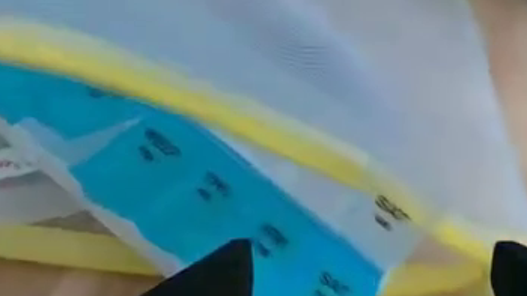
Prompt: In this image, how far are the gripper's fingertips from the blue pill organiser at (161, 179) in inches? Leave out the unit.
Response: 4.0

